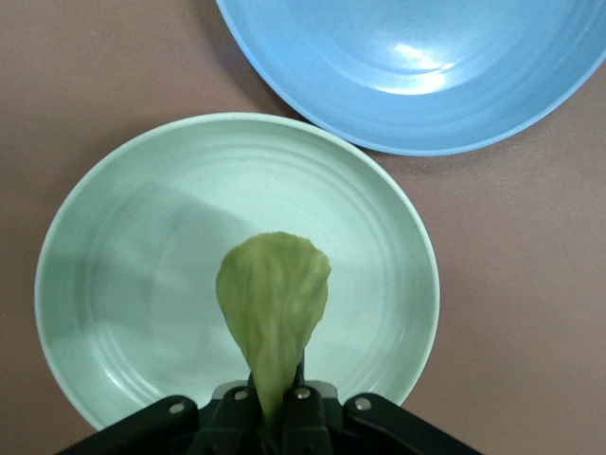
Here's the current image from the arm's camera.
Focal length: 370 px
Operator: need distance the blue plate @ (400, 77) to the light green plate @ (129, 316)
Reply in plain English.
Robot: About 0.186 meters, straight-line.
